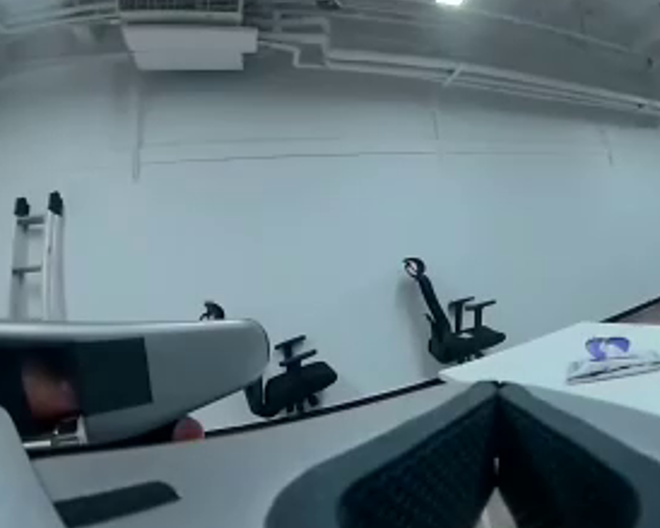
**What's the camera depth reading for the spot at pixel (415, 300)?
a: 3.03 m
b: 1.51 m**
a

**So how far away from us is the spot at pixel (446, 297) in this picture?
a: 5.43 m
b: 3.05 m**
b

**How far off is the spot at pixel (521, 13) from whoever took this picture?
a: 2.90 m
b: 1.35 m**
a

**Range to the spot at pixel (270, 59)?
a: 3.16 m
b: 0.83 m
c: 1.62 m
d: 6.14 m**
a

**Distance of the spot at pixel (287, 329) from the lens?
a: 1.68 m
b: 2.97 m**
b

**I want to know how far the spot at pixel (403, 365) is from the camera.
a: 1.43 m
b: 6.23 m
c: 2.98 m**
c

